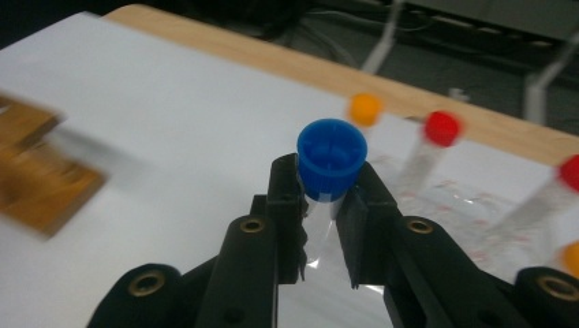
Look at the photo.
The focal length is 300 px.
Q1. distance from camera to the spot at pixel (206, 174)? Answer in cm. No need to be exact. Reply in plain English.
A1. Somewhere near 29 centimeters.

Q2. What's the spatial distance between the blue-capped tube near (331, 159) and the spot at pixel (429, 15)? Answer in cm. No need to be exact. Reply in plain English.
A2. I'd say 213 centimeters.

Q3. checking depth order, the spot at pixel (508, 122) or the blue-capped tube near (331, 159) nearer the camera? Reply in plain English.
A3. Closer: the blue-capped tube near (331, 159)

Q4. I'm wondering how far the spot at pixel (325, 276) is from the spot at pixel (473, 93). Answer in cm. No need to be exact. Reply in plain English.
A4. It comes to 150 centimeters.

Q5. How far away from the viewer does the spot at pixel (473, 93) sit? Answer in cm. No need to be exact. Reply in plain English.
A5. 140 centimeters.

